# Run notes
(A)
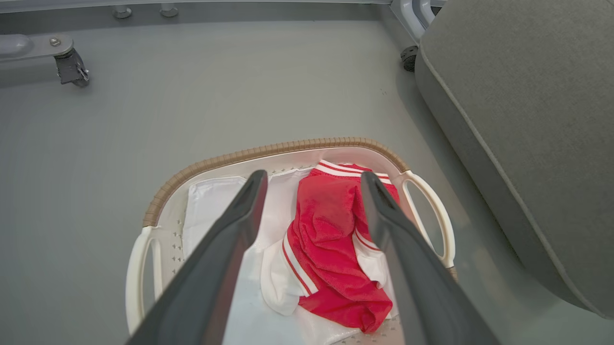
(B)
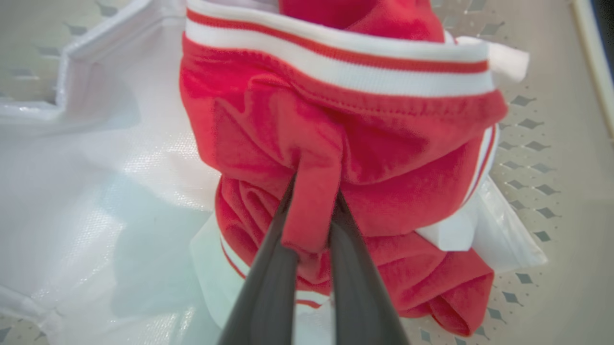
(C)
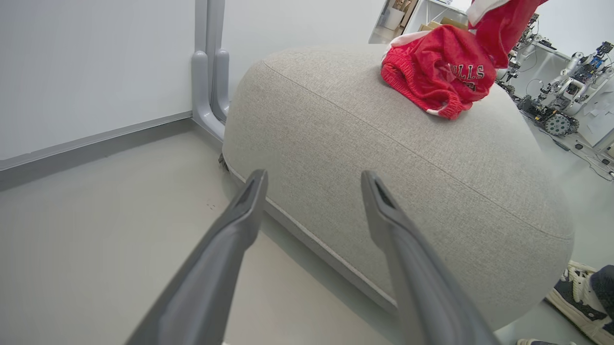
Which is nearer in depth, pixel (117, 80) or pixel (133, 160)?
pixel (117, 80)

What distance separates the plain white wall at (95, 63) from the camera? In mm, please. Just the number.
398

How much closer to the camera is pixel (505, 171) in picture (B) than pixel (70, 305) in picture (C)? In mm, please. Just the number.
180

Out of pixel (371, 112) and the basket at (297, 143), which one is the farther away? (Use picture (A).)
pixel (371, 112)

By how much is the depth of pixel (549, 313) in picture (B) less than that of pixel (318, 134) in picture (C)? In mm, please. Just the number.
218

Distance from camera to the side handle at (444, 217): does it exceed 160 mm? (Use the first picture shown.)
yes

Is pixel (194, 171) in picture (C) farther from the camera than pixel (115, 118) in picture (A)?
yes

